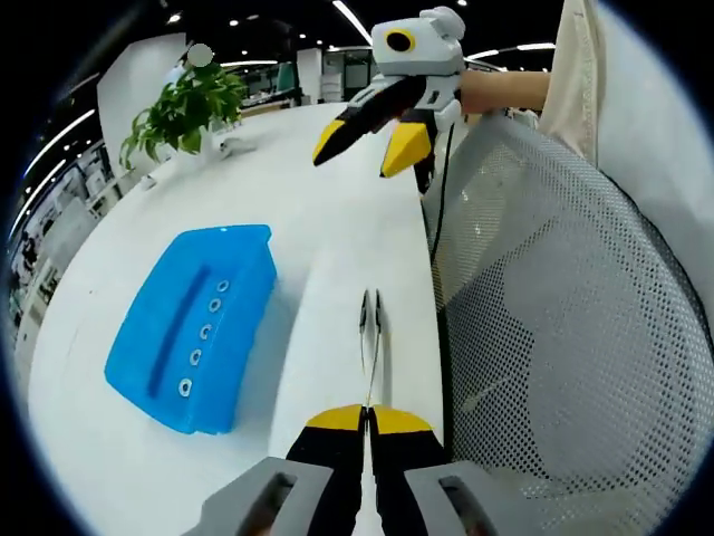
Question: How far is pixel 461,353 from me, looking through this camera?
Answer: I'd say 0.202 meters.

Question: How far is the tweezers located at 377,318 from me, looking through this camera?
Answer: I'd say 0.186 meters.

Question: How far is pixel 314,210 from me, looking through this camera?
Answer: I'd say 0.290 meters.

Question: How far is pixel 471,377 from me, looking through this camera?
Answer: I'd say 0.182 meters.

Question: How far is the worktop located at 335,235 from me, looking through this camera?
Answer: I'd say 0.255 meters.

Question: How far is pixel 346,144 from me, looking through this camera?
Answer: I'd say 0.184 meters.

